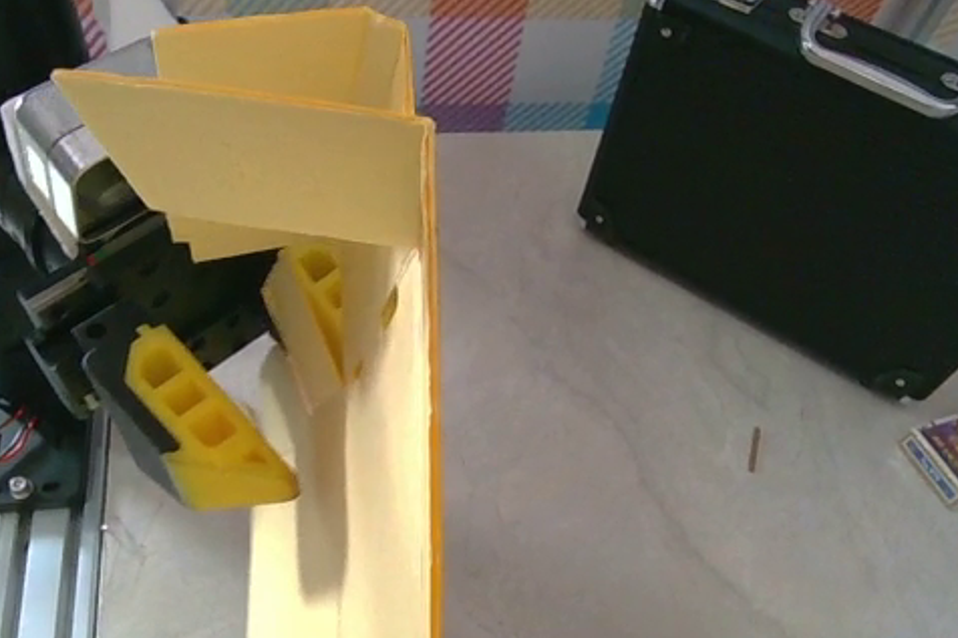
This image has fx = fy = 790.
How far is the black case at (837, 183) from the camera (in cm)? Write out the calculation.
Actual span ≈ 21.2 cm
Endpoints: (773, 333), (900, 39)
Apparent span = √((900 - 773)² + (333 - 39)²) = 320 px
Depth = focal length × actual span / apparent span = 790 × 21.2 / 320 = 52.3 cm
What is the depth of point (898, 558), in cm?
52.3
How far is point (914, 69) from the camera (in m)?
0.452
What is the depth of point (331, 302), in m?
0.233
